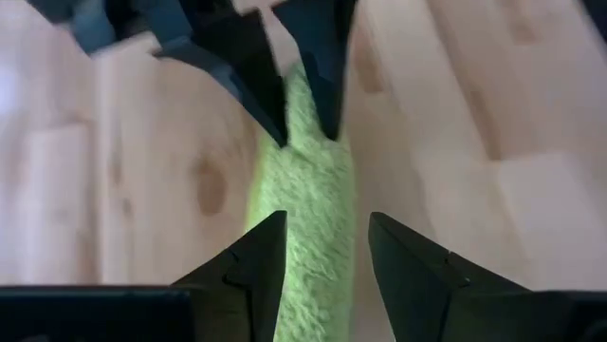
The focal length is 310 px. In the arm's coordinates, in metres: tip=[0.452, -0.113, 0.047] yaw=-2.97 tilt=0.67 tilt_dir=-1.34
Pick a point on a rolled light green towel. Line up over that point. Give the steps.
Rolled light green towel: at (302, 203)
Where the gripper would land: (332, 234)
Offset right in the picture ≈ -0.013 m
Offset up in the picture ≈ 0.012 m
Picture right, in the arm's axes = (cos(yaw), sin(yaw)) = (cos(-2.97), sin(-2.97)) = (-0.985, -0.171)
Picture up, in the arm's axes = (-sin(yaw), cos(yaw)) = (0.171, -0.985)
Move = offset right * picture right + offset up * picture up = -0.013 * (-0.985, -0.171) + 0.012 * (0.171, -0.985) = (0.015, -0.010) m
Goal = tip + move = (0.452, -0.113) + (0.015, -0.010) = (0.467, -0.123) m
Length of the move = sqrt(0.015^2 + (-0.010)^2) = 0.018 m
Lined up to begin with (within 0.02 m)? 0.018 < 0.02, so yes
